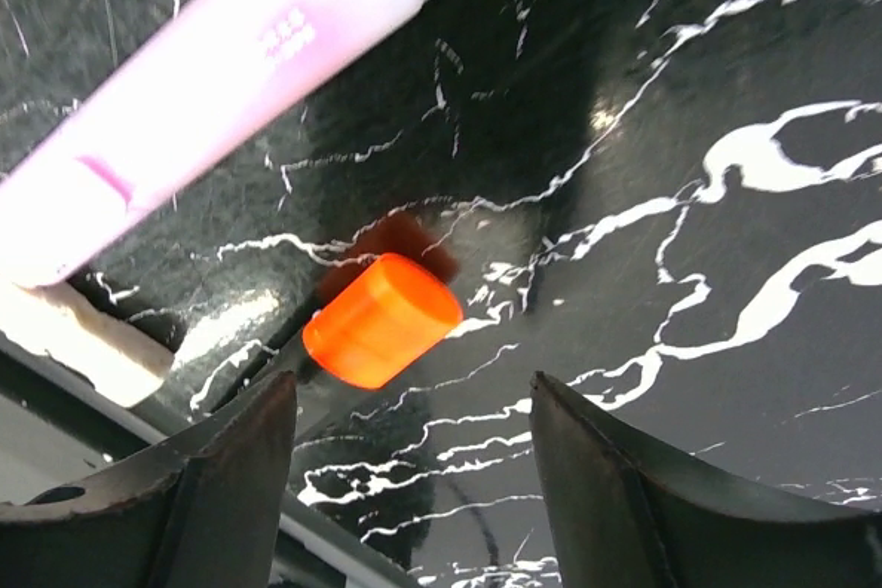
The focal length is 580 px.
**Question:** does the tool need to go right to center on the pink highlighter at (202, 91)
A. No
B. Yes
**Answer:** A. No

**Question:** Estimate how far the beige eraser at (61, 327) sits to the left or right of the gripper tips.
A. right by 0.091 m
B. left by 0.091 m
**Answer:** B. left by 0.091 m

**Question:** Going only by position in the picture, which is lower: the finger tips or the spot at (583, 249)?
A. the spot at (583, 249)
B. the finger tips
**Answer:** B. the finger tips

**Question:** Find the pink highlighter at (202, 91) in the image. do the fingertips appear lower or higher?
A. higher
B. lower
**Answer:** B. lower

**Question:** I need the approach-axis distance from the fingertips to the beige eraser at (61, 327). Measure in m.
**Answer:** 0.014 m.

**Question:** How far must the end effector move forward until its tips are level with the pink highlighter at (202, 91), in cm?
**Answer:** 1.7 cm.

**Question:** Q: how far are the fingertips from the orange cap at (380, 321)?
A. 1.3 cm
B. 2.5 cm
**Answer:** B. 2.5 cm

